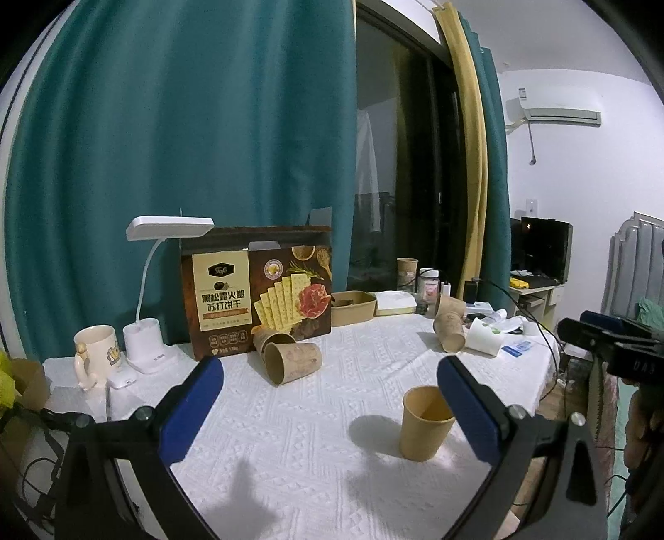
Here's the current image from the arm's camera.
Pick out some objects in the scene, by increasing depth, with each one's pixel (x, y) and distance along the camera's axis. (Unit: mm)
- brown paper cup: [428, 418]; 278 mm
- brown paper cup: [285, 363]; 386 mm
- white desk lamp: [147, 352]; 407 mm
- brown paper cup: [263, 337]; 463 mm
- white paper roll: [480, 337]; 475 mm
- cracker box: [238, 282]; 479 mm
- brown paper cup: [448, 327]; 514 mm
- brown paper tray: [348, 308]; 663 mm
- brown paper cup: [445, 304]; 672 mm
- white plastic bottle: [428, 288]; 805 mm
- brown paper cup: [406, 267]; 834 mm
- yellow curtain: [467, 123]; 951 mm
- teal curtain: [495, 266]; 1079 mm

